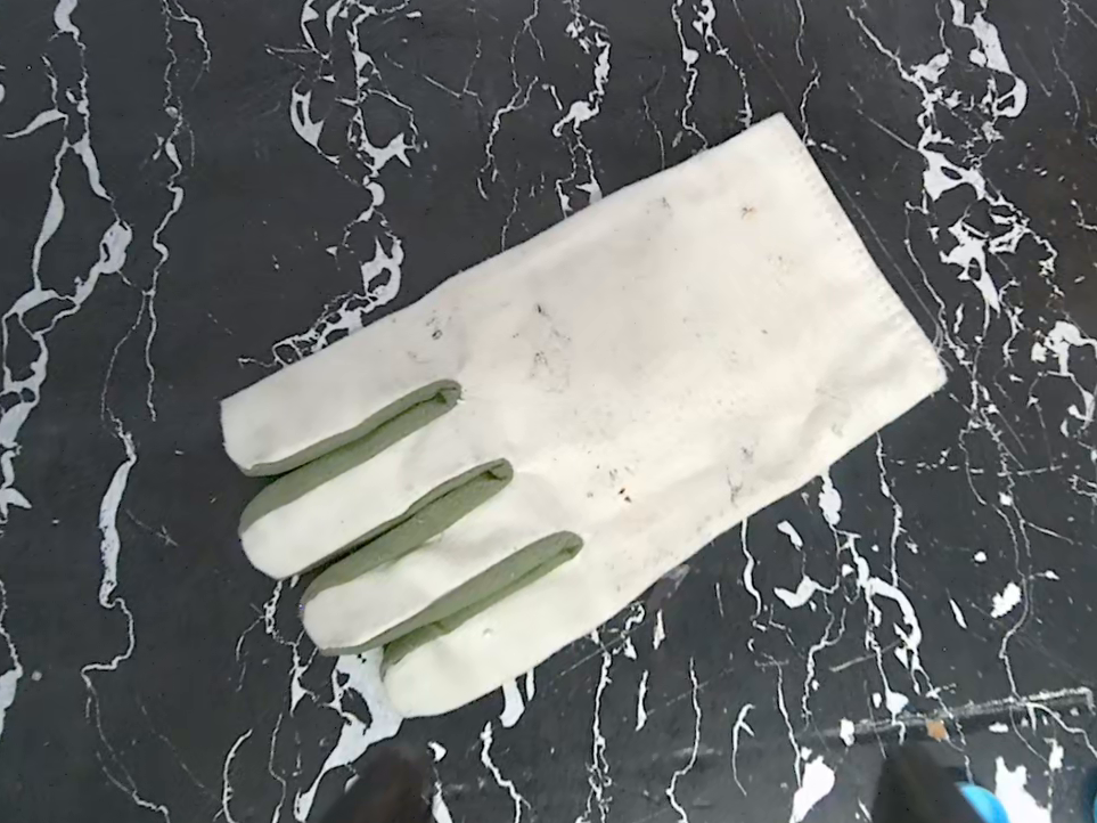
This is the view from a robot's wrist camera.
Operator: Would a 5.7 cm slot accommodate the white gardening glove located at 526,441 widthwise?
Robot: nope
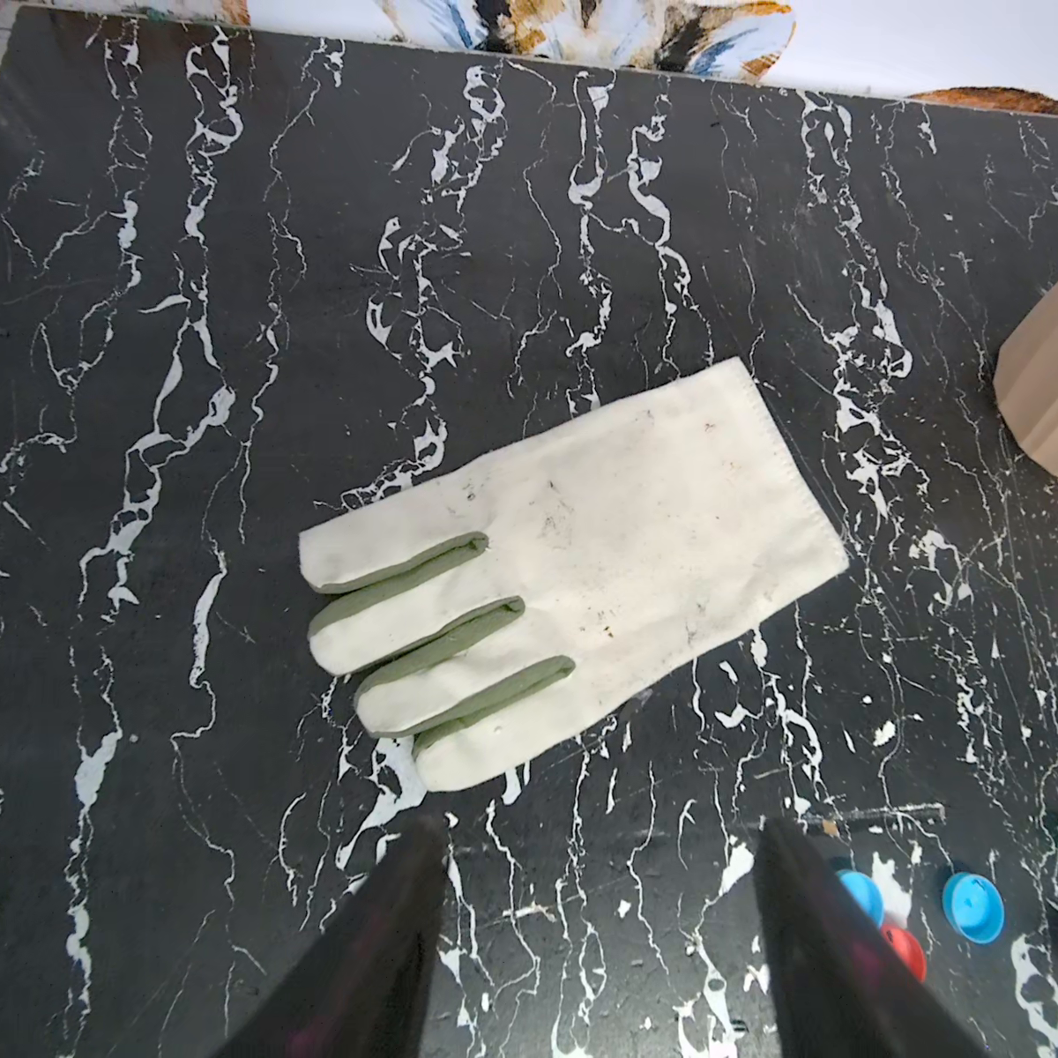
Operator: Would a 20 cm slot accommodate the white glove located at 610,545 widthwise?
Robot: yep
